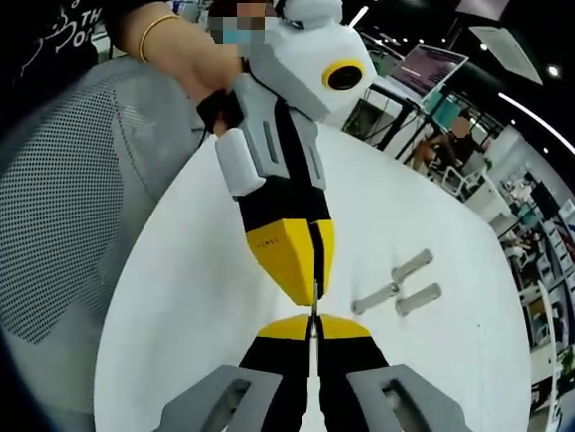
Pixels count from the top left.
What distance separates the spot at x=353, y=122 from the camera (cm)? 196.5
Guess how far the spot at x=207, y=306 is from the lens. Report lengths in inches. 6.6
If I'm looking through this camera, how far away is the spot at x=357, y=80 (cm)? 10.7
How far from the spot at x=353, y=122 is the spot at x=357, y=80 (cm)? 215.4
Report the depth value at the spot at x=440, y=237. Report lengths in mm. 378
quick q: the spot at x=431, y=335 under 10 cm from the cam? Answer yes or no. no
